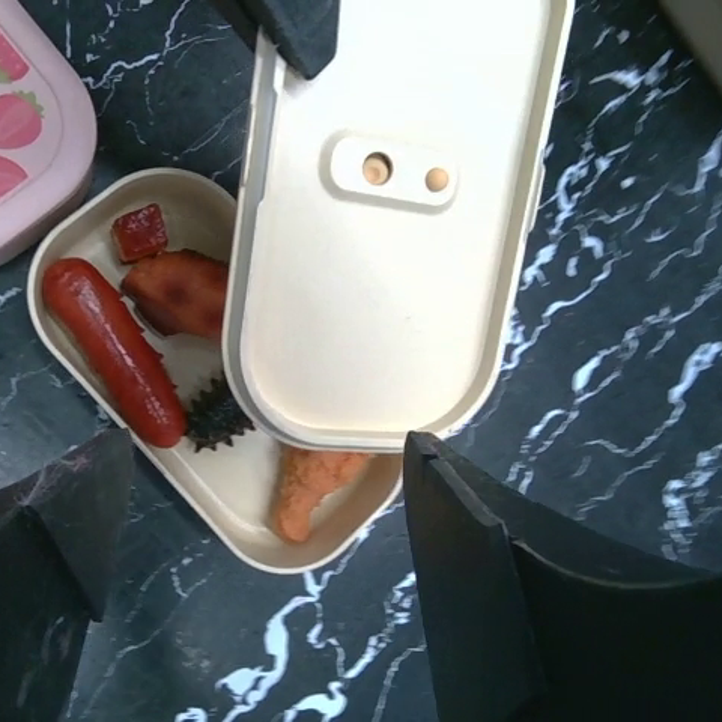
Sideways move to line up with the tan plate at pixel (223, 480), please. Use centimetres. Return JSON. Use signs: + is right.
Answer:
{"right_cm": -2.8}
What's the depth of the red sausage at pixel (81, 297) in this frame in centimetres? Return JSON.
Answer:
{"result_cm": 27.9}
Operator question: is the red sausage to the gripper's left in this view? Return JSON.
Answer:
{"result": true}
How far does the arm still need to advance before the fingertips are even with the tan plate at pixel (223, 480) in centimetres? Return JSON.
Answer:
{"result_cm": 8.3}
